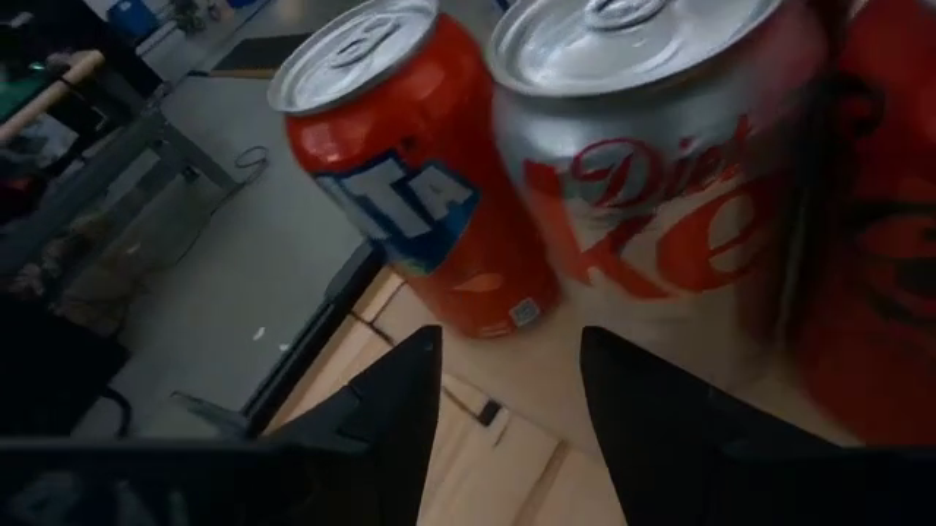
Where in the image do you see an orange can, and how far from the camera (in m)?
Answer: 417,184, 0.126 m
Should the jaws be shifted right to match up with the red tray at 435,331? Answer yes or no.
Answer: Can't see any red tray
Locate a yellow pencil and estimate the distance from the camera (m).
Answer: Not in the image
